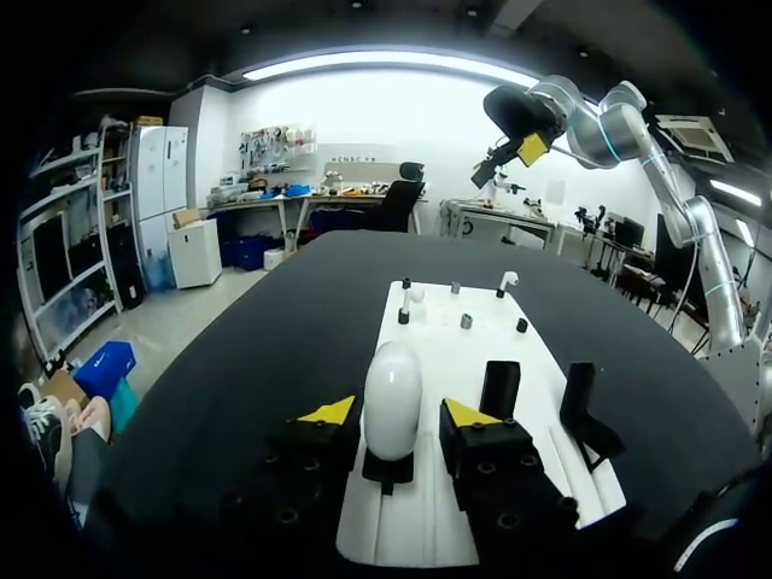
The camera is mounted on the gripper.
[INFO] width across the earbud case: 2.2 cm
